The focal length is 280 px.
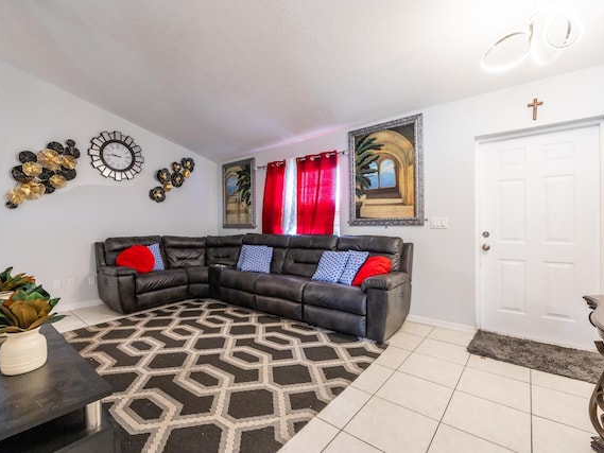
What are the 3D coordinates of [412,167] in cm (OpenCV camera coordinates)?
(122, -66, 311)

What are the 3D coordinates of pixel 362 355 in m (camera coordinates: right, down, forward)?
(0.49, 1.06, 2.30)

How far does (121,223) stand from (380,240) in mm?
3660

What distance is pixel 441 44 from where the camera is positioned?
7.15ft

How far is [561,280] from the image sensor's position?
2466 millimetres

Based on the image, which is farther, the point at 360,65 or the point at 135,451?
the point at 360,65

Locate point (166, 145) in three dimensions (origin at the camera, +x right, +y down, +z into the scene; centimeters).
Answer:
(-223, -133, 462)

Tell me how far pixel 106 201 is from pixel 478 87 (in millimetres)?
4702

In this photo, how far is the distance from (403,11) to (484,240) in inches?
85.6

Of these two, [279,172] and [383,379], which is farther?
[279,172]

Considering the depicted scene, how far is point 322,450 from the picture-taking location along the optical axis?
1342mm

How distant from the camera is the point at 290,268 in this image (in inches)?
146

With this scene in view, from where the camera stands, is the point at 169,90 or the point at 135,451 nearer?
the point at 135,451

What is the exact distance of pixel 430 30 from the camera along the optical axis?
207 centimetres

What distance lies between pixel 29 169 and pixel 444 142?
470cm

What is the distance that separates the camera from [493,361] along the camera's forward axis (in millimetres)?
2211

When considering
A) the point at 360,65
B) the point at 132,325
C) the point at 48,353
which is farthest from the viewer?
the point at 132,325

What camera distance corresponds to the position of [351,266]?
302 cm

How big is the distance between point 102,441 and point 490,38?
10.3 feet

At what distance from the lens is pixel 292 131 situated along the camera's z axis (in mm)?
3821

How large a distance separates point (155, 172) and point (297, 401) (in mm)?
4094

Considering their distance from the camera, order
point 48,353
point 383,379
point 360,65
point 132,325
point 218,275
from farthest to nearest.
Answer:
point 218,275 → point 132,325 → point 360,65 → point 383,379 → point 48,353

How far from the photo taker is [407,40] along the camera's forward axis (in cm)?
218
